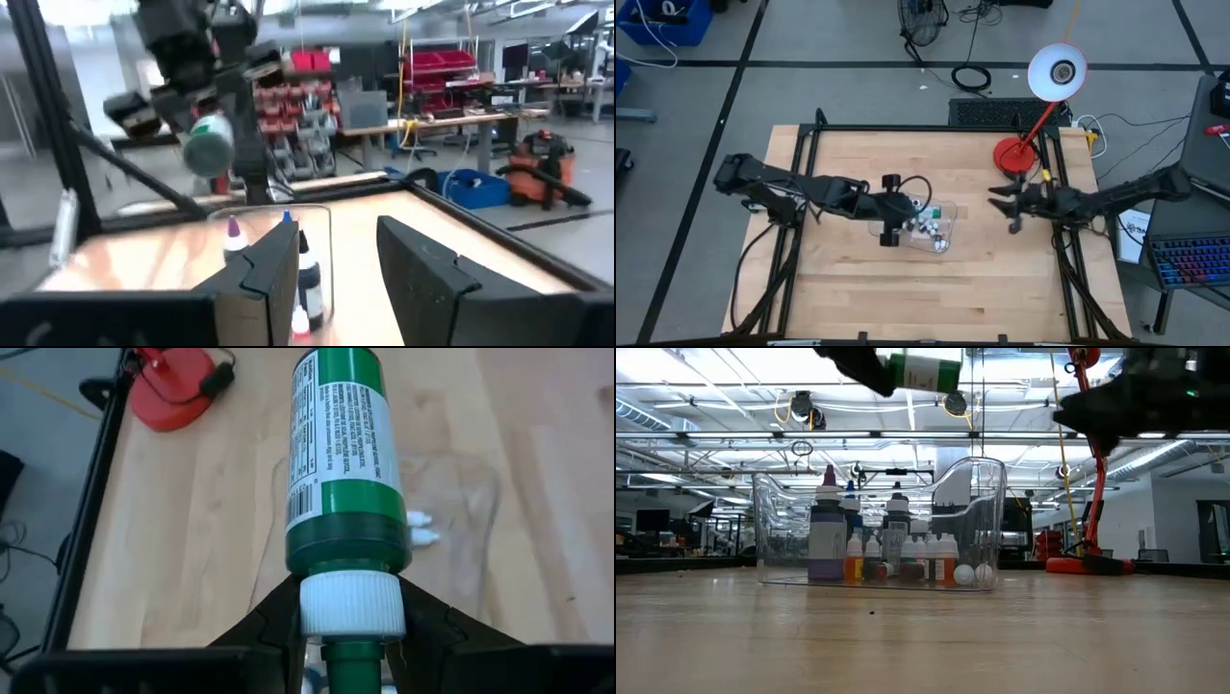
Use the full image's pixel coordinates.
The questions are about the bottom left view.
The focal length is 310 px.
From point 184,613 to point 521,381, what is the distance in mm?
454

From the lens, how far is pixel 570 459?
29.4 cm

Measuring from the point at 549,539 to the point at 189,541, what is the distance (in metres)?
0.38

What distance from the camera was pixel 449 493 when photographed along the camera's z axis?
316mm

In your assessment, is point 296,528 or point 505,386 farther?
point 505,386

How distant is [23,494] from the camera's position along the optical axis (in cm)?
184.2

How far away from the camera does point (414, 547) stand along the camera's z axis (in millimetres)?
309

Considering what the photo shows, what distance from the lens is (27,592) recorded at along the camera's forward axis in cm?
157.7

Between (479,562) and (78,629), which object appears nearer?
(479,562)

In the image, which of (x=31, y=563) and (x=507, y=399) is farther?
(x=31, y=563)

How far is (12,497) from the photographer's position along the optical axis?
186.1 cm

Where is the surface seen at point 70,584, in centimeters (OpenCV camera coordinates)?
(-31.3, 7.9, 40.2)

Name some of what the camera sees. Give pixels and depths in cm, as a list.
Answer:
- green bottle (345, 463): 8.6 cm

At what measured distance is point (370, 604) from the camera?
2.90 inches

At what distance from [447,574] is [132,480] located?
0.43 metres

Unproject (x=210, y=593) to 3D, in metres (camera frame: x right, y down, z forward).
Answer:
(-0.113, 0.079, 0.355)

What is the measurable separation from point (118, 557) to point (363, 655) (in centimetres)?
42.9

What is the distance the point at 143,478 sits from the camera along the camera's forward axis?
0.45m
